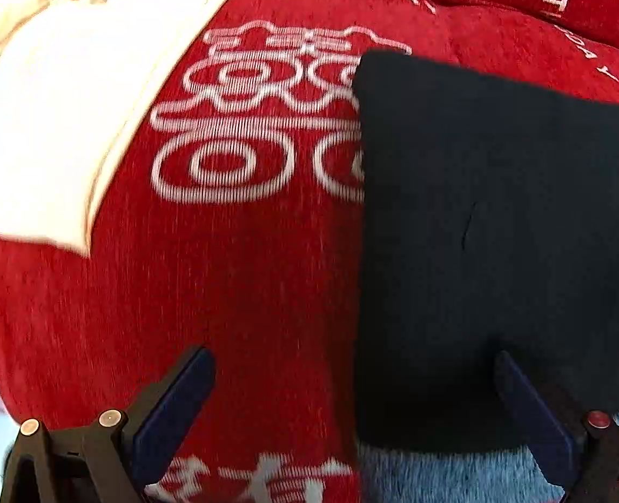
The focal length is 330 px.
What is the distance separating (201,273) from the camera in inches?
6.16

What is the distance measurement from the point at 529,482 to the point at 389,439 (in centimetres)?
5.8

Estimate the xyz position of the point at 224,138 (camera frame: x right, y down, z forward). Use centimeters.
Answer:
(-4.9, -6.3, 17.8)

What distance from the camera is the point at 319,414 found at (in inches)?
5.70

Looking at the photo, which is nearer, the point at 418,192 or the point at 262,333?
the point at 418,192

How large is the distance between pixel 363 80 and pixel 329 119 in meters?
0.04

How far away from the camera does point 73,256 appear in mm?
157

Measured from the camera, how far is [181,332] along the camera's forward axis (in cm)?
15.1

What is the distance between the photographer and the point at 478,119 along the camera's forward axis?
12.2 cm

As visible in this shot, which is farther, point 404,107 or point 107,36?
point 107,36

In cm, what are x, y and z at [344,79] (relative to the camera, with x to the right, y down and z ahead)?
(2.1, -11.4, 20.0)

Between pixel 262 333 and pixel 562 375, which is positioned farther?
pixel 262 333

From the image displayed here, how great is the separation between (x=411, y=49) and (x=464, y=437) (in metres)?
0.28

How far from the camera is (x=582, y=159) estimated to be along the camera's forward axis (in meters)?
0.11

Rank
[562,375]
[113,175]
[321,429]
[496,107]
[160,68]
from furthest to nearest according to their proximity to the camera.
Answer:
[160,68], [113,175], [321,429], [496,107], [562,375]

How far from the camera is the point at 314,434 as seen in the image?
0.473 feet

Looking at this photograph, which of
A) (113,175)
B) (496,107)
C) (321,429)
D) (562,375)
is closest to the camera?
(562,375)

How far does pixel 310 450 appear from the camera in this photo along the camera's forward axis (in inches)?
5.68

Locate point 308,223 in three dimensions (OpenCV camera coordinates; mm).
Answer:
(0, -14, 162)

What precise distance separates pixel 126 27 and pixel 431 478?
378mm

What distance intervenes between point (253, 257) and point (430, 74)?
0.399 feet

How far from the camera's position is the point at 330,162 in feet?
0.57

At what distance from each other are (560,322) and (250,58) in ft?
0.78
